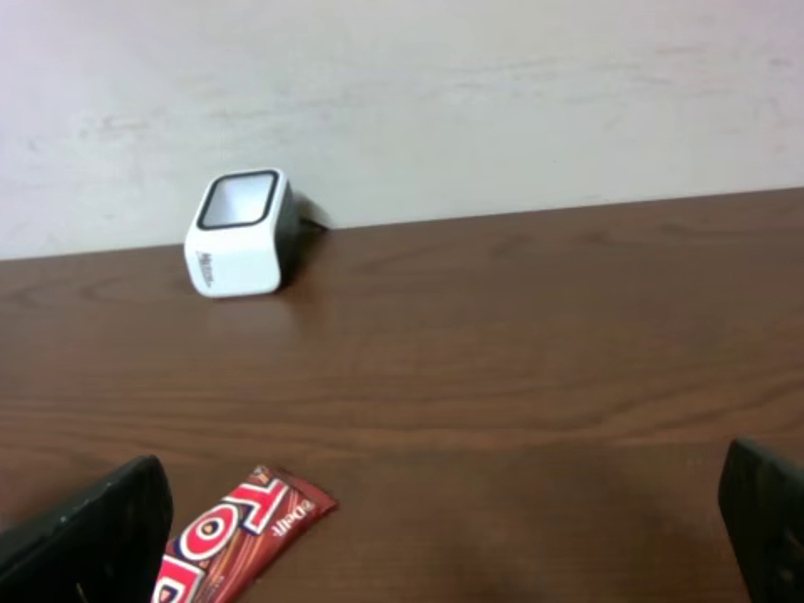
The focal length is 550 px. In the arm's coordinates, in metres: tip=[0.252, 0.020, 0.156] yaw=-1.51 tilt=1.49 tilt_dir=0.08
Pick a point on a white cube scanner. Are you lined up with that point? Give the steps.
White cube scanner: at (242, 245)
Where the gripper would land if it went straight down: below the picture
Error right in the picture ≈ -0.187 m
Error up in the picture ≈ 0.369 m
Picture right, in the arm's axes = (cos(yaw), sin(yaw)) = (cos(-1.51), sin(-1.51)) = (0.061, -0.998)
Picture up, in the arm's axes = (-sin(yaw), cos(yaw)) = (0.998, 0.061)
Move = error right × picture right + error up × picture up = -0.187 × (0.061, -0.998) + 0.369 × (0.998, 0.061) = (0.357, 0.209) m
New position = tip + move = (0.252, 0.020) + (0.357, 0.209) = (0.609, 0.229) m
Distance to move = √(0.357² + 0.209²) = 0.414 m
Lined up (within 0.02 m)? 0.414 ≥ 0.02, so no
